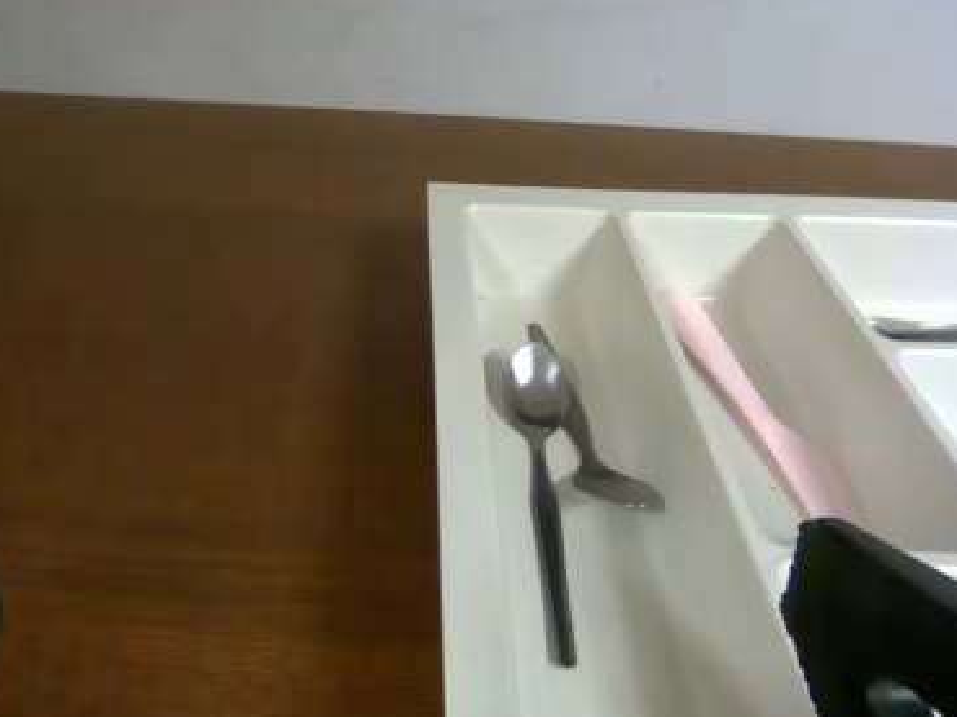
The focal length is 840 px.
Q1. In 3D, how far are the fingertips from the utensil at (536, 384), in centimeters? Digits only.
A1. 26.4

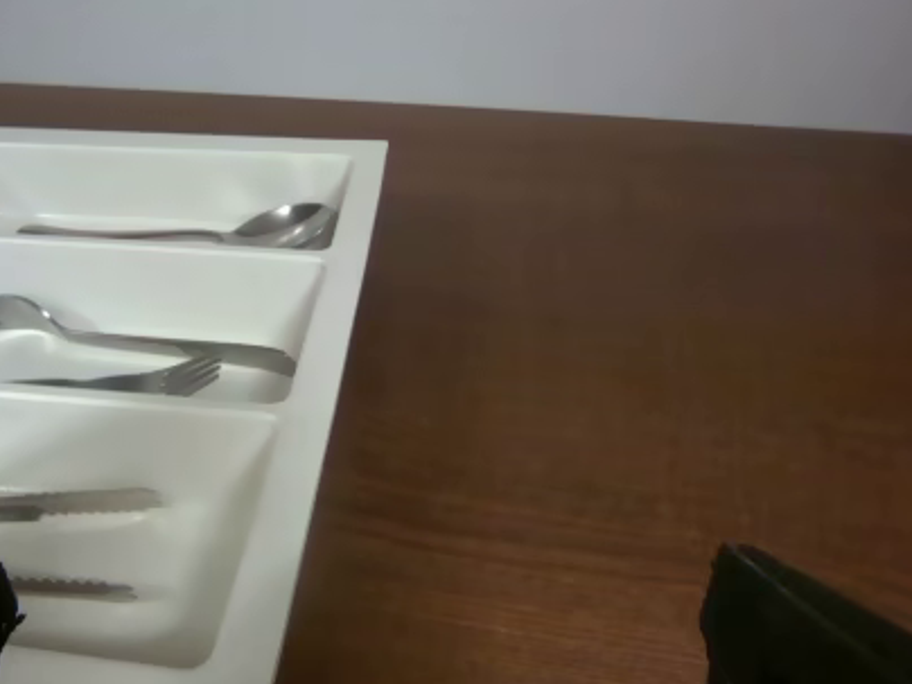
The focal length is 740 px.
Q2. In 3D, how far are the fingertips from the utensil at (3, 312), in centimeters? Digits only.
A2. 34.9

